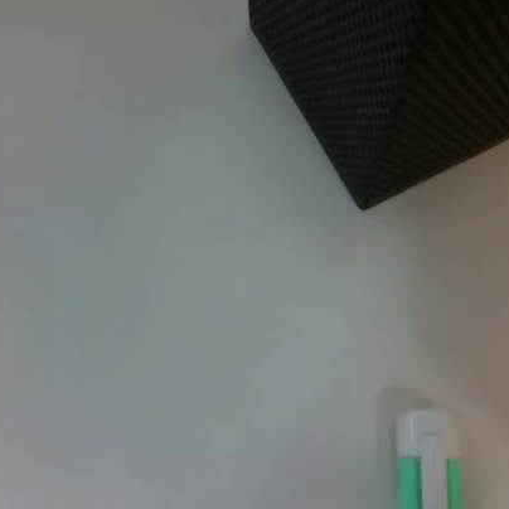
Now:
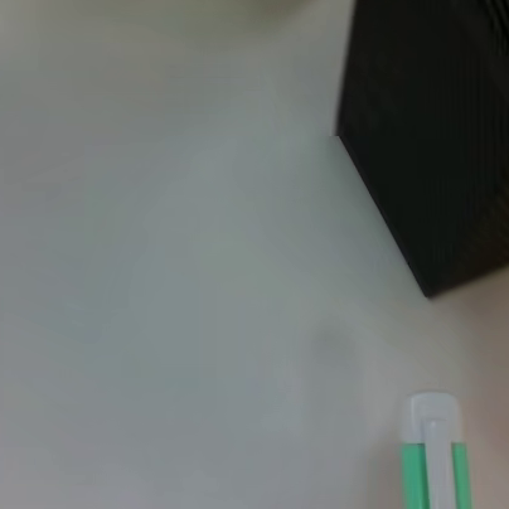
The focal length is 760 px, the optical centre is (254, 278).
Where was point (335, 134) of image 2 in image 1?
[251, 29]
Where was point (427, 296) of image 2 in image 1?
[362, 208]
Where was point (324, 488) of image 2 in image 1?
[261, 429]
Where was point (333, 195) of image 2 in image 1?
[252, 103]
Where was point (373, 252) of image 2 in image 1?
[301, 164]
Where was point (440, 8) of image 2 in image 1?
out of view
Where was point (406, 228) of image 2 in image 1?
[332, 133]
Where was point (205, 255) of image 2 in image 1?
[113, 184]
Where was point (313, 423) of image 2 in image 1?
[244, 361]
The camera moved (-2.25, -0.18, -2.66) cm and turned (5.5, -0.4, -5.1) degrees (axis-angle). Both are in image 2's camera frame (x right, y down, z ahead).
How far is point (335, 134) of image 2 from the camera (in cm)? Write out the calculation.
Same point in image 1: (251, 29)
Lens distortion: small
Without the rotation = (251, 29) rotated by (-5.5, 0.4, 5.1) degrees = (275, 108)
Disparity in x = 275 - 335 = -60 px
Pixels from centre = 275 - 254 = 21 px
Depth = (focal length * move right - pixels from centre * move ahead) / disparity = (760 * (-2.25) - 21 * (-2.66)) / (-60) = (-1710 - (-55.86)) / (-60) = -1654.14 / (-60) = 27.6 cm
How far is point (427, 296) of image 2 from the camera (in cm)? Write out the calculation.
Same point in image 1: (362, 208)
Lens distortion: small
Without the rotation = (362, 208) rotated by (-5.5, 0.4, 5.1) degrees = (370, 291)
Disparity in x = 370 - 427 = -57 px
Pixels from centre = 370 - 254 = 116 px
Depth = (focal length * move right - pixels from centre * move ahead) / disparity = (760 * (-2.25) - 116 * (-2.66)) / (-57) = (-1710 - (-308.56)) / (-57) = -1401.44 / (-57) = 24.6 cm
